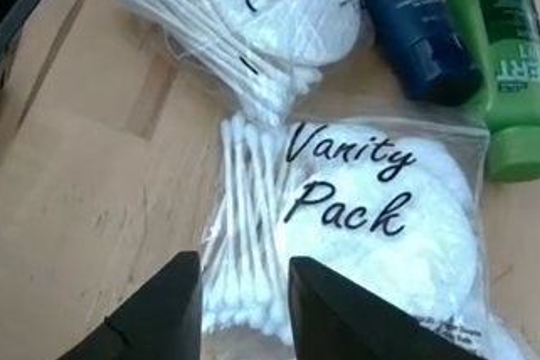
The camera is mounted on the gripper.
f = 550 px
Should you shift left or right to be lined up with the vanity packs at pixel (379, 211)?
Right!
